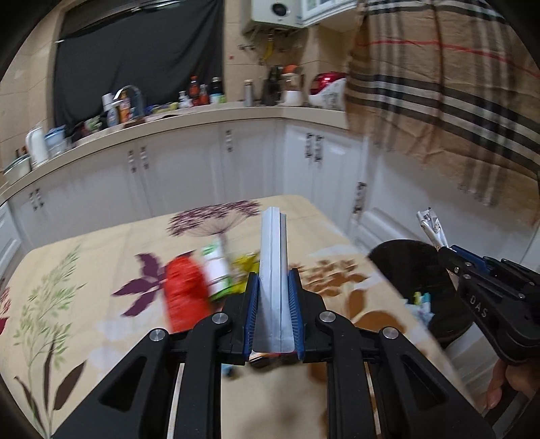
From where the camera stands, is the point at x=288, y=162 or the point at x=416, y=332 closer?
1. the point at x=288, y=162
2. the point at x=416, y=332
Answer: 2
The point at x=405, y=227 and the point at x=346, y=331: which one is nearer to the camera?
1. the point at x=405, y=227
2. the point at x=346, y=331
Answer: 2
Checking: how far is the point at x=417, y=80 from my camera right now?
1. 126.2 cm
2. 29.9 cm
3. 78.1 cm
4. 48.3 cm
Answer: 2
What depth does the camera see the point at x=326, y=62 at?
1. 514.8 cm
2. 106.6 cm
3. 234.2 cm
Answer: 2
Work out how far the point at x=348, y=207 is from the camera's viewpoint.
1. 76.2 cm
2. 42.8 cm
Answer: 1
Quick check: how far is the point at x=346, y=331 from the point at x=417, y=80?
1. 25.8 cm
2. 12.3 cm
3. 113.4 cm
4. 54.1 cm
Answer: 4
